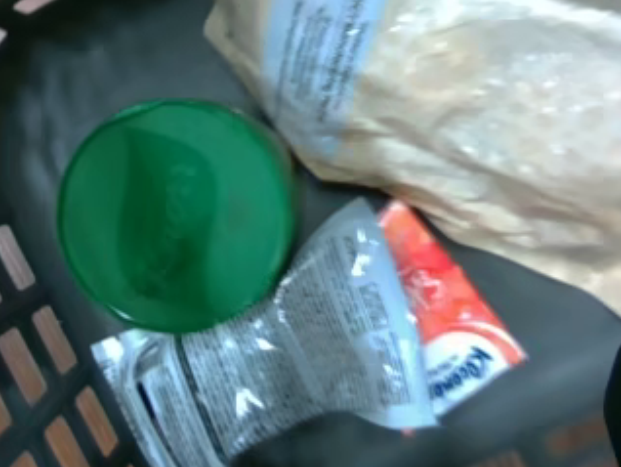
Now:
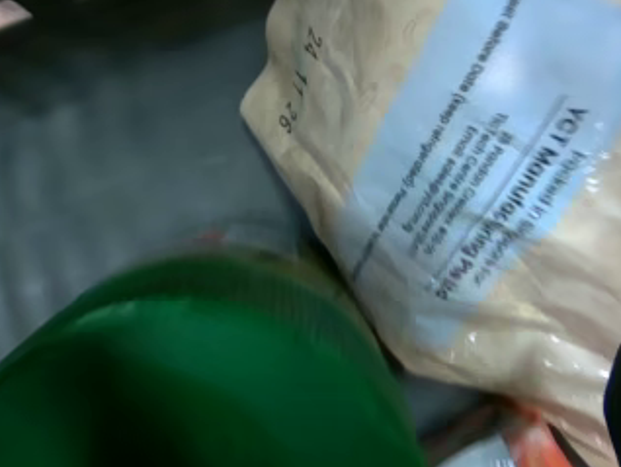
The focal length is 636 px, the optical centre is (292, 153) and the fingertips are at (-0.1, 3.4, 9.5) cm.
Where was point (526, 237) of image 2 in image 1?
[350, 75]
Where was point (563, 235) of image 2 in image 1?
[368, 70]
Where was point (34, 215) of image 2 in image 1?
[87, 117]
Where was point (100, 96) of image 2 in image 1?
[119, 36]
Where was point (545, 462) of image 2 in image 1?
[396, 217]
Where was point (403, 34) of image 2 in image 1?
out of view
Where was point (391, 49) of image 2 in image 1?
out of view
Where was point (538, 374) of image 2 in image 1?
[389, 167]
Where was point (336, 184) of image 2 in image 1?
[256, 64]
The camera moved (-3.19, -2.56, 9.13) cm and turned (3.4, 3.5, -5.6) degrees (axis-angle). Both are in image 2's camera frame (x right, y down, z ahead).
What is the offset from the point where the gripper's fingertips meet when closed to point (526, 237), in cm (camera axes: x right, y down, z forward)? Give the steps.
Same point in image 1: (350, 75)
Lens distortion: small
With the camera's turn undone = (350, 75) rotated by (-3.4, -3.5, 5.6) degrees = (316, 117)
Disparity in x = 316 - 526 = -210 px
Pixels from centre = 316 - 292 = 24 px
Depth = (focal length * move right - pixels from centre * move ahead) / disparity = (636 * (-3.19) - 24 * 9.13) / (-210) = (-2028.84 - 219.12) / (-210) = -2247.96 / (-210) = 10.7 cm
Right of the camera = (x - centre x) * depth / focal length = (526 - 292) * 10.7 / 636 = 3.9 cm
Down from the camera = (y - centre y) * depth / focal length = (237 - 153) * 10.7 / 636 = 1.4 cm
From the fingertips = (right, down, depth) - fingertips = (3.9, 1.4, 10.7) - (-0.1, 3.4, 9.5) = (4.0, -2.0, 1.2) cm
If I closed now, would that point be between the fingertips? no
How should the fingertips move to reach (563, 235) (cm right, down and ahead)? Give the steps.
Same point in image 1: (368, 70)
Lens distortion: small
With the camera's turn undone = (368, 70) rotated by (-3.4, -3.5, 5.6) degrees = (334, 114)
Disparity in x = 334 - 563 = -229 px
Pixels from centre = 334 - 292 = 42 px
Depth = (focal length * move right - pixels from centre * move ahead) / disparity = (636 * (-3.19) - 42 * 9.13) / (-229) = (-2028.84 - 383.46) / (-229) = -2412.3 / (-229) = 10.5 cm
Right of the camera = (x - centre x) * depth / focal length = (563 - 292) * 10.5 / 636 = 4.5 cm
Down from the camera = (y - centre y) * depth / focal length = (235 - 153) * 10.5 / 636 = 1.4 cm
From the fingertips = (right, down, depth) - fingertips = (4.5, 1.4, 10.5) - (-0.1, 3.4, 9.5) = (4.6, -2.0, 1.0) cm
If I closed now, would that point be between the fingertips? no
